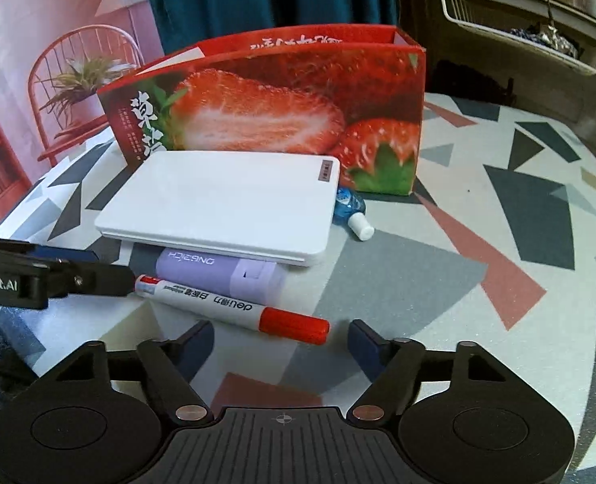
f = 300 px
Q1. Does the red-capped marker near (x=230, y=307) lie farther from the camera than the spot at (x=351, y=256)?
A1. no

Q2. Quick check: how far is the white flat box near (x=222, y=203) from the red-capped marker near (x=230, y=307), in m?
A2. approximately 0.07 metres

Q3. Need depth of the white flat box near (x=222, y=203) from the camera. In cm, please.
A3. approximately 20 centimetres

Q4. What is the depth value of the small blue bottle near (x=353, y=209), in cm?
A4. approximately 22 centimetres

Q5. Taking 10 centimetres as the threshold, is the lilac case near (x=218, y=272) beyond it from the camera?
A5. yes

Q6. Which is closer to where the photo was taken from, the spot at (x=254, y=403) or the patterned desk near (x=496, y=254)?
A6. the spot at (x=254, y=403)

